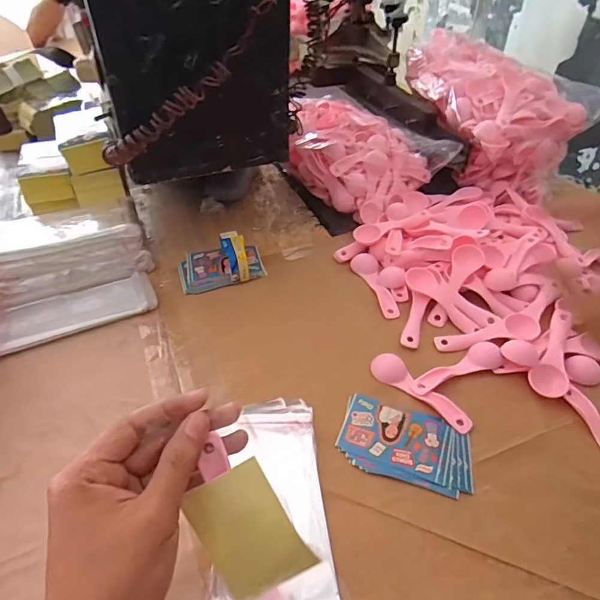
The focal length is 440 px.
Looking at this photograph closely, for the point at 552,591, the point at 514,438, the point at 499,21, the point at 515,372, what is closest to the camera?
the point at 552,591

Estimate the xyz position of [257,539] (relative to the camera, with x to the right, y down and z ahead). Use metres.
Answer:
(-0.026, 0.148, 0.272)

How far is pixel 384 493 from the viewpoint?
37.2 cm

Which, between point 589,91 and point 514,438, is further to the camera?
point 589,91

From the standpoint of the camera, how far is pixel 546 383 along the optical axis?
440 millimetres

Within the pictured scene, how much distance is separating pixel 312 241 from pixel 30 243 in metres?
0.351

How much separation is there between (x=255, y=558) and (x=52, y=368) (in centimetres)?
31.4

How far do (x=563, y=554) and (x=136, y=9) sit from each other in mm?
605

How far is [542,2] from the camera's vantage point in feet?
3.849

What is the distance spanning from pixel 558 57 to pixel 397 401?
1197 mm

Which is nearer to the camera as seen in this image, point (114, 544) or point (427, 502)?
point (114, 544)

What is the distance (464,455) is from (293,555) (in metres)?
0.197

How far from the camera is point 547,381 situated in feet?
1.446

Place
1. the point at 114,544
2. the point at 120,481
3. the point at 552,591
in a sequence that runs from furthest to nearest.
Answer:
1. the point at 552,591
2. the point at 120,481
3. the point at 114,544

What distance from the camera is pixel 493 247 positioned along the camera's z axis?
22.32 inches

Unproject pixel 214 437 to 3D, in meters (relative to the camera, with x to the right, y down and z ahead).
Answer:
(-0.055, 0.088, 0.281)

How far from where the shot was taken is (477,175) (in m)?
0.700

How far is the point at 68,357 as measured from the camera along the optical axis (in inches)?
18.56

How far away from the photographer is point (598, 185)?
117.2cm

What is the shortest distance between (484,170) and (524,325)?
29.6 cm

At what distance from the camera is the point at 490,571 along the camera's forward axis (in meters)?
0.339

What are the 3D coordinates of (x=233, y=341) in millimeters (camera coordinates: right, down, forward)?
(-74, 46, 493)

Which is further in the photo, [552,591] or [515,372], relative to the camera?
[515,372]
